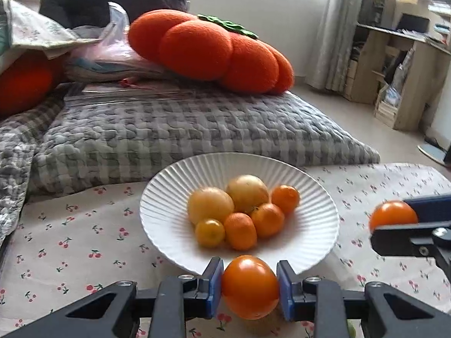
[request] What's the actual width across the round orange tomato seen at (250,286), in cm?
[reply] 2.9 cm
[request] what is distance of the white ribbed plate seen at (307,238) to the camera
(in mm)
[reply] 290 mm
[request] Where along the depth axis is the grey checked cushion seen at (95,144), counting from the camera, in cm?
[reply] 33.9 cm
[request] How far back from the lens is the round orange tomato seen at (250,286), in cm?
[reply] 13.5 cm
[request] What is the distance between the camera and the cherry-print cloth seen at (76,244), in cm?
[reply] 27.3 cm
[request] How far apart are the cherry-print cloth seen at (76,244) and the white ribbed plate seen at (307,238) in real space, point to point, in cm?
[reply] 25.2 cm
